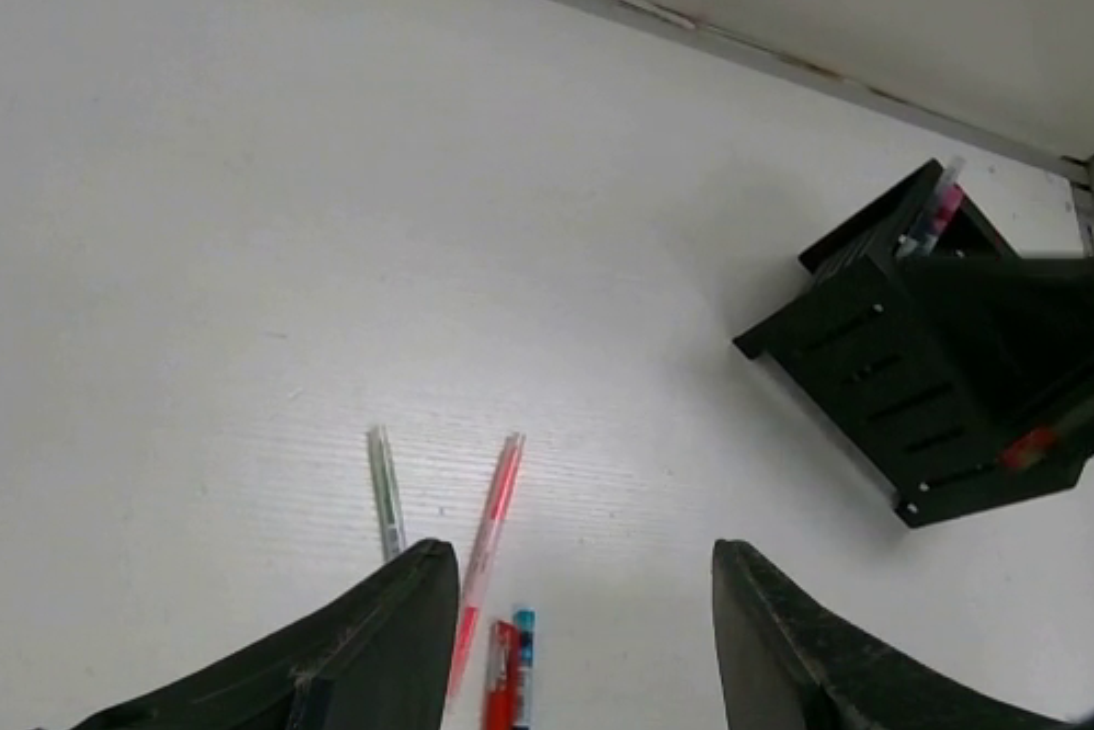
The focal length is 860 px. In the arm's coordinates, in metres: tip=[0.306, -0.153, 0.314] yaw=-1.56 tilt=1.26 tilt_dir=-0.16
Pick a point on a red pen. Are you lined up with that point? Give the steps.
Red pen: at (500, 706)
Spot straight below the gripper: (319, 682)
Offset right in the image: about 0.090 m
Offset up in the image: about -0.010 m
Image right, in the arm's axes = (cos(yaw), sin(yaw)) = (cos(-1.56), sin(-1.56)) = (0.011, -1.000)
Image up, in the arm's axes = (-sin(yaw), cos(yaw)) = (1.000, 0.011)
Move = offset right * image right + offset up * image up = 0.090 * (0.011, -1.000) + (-0.010) * (1.000, 0.011) = (-0.009, -0.090) m
New position = tip + move = (0.306, -0.153) + (-0.009, -0.090) = (0.297, -0.243) m
Distance to move = sqrt((-0.009)^2 + (-0.090)^2) = 0.090 m
Lined up (within 0.02 m)? 0.090 >= 0.02, so no
